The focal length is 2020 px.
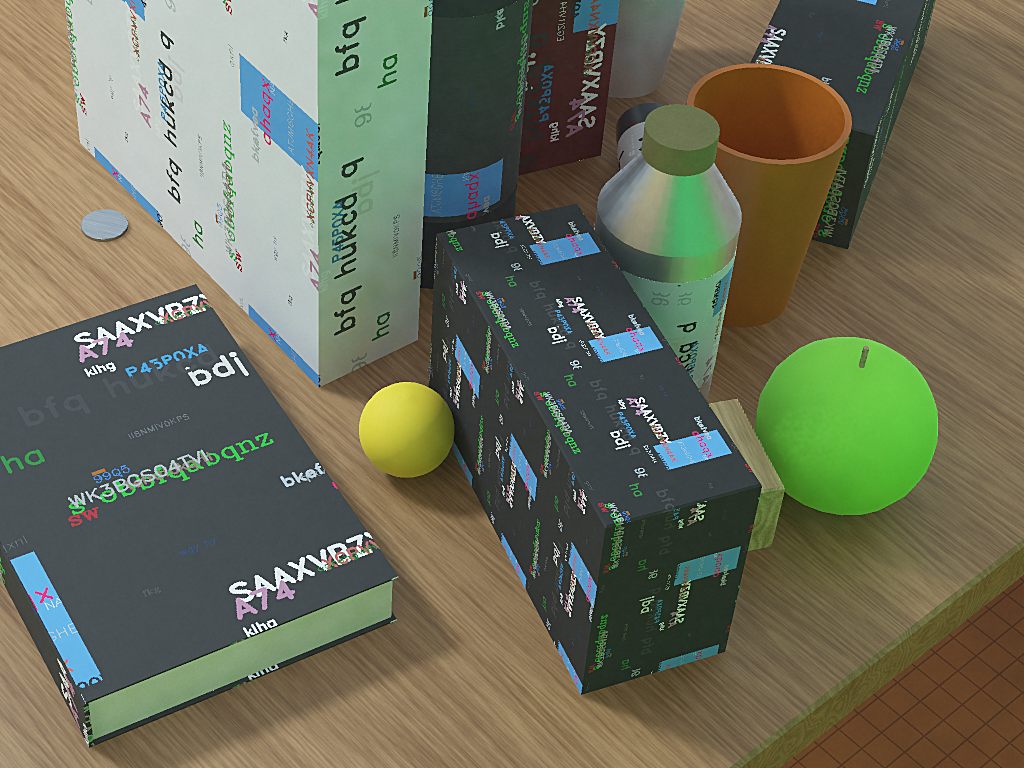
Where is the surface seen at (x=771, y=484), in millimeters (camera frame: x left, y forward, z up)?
(-104, 810, -40)

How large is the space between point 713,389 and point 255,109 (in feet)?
0.782

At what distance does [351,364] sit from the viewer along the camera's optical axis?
0.888 metres

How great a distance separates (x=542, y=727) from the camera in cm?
76.4

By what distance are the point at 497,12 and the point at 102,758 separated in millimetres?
338

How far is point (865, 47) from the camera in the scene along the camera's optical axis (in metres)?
0.973

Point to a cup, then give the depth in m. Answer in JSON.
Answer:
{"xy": [772, 188], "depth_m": 0.860}

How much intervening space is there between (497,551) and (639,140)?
0.814 ft

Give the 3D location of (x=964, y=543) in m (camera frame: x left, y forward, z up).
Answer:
(-0.189, 0.844, -0.067)

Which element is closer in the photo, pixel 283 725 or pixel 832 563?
pixel 283 725

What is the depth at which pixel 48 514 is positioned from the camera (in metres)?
0.787

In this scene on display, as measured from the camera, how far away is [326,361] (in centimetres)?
87.6

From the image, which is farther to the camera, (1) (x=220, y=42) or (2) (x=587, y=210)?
(2) (x=587, y=210)

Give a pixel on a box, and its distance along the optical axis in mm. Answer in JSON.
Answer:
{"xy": [589, 447], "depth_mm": 733}

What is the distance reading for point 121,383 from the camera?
84.0 centimetres

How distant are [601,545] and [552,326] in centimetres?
10.3

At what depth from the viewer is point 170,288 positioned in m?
0.924

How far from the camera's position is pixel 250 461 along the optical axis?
2.670ft

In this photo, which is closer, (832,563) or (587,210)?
(832,563)
